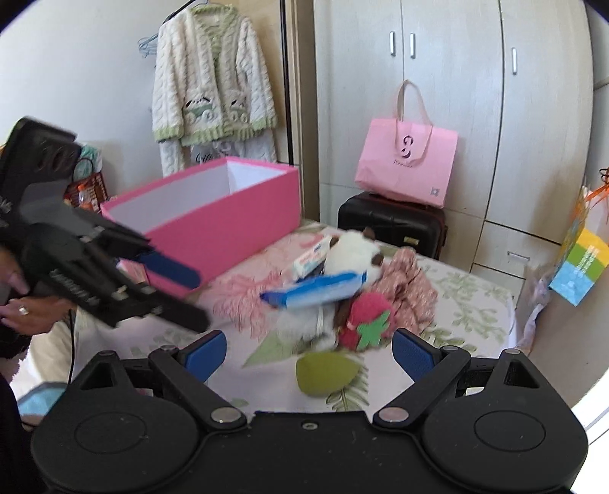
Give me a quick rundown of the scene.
A table with a leafy printed cloth holds a small pile of soft items and an open box, with gripper jaws in the foreground. Another black gripper device is held by a hand on the left. Behind the table there are pale cabinets, a hanging cardigan and a bag resting on a suitcase.
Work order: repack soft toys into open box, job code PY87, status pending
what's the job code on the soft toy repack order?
The job code is PY87.
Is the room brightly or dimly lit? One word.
Brightly
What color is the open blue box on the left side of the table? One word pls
Pink
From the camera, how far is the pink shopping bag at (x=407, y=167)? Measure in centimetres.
82.4
